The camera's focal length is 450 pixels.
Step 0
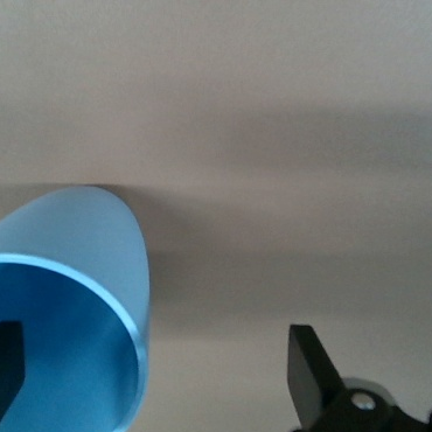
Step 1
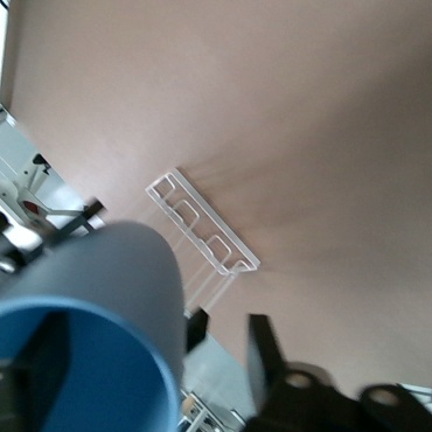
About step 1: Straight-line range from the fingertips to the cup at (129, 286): 1.2 inches.
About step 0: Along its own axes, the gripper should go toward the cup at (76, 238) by 1.1 inches to the left and 1.5 inches up.
